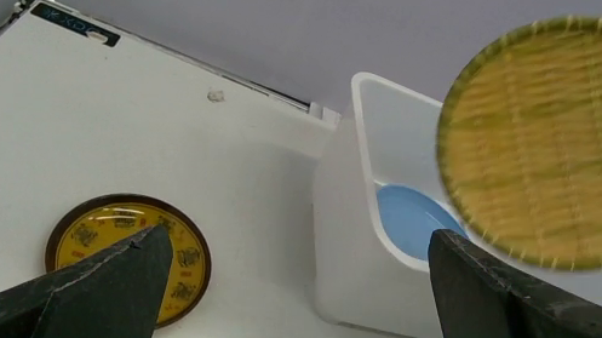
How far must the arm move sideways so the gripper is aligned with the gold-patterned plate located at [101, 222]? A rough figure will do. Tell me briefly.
Something like 21 cm left.
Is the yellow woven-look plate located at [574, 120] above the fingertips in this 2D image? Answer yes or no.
Yes.
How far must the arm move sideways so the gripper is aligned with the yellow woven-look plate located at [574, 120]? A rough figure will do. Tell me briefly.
From here, 20 cm right.
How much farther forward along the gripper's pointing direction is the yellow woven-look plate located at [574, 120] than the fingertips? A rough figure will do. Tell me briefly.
Around 18 cm forward.
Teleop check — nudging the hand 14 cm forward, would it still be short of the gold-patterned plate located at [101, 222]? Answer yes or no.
Yes.
